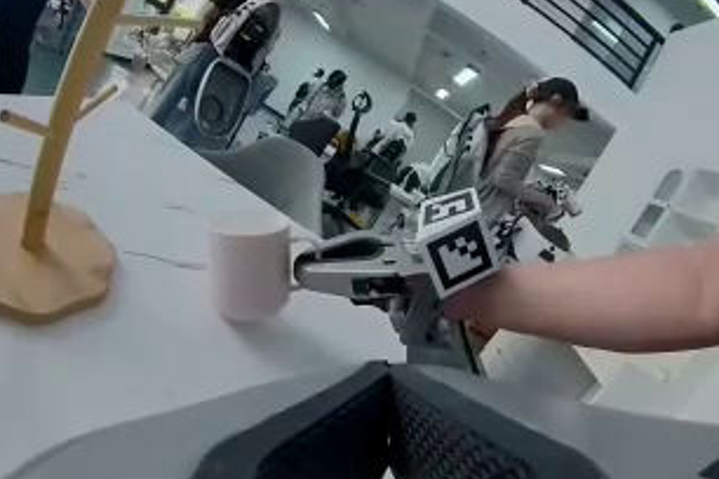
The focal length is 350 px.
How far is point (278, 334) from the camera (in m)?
0.355
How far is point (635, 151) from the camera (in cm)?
269.4
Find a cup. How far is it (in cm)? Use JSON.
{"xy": [250, 264], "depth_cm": 32.1}
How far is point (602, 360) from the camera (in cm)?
154.8
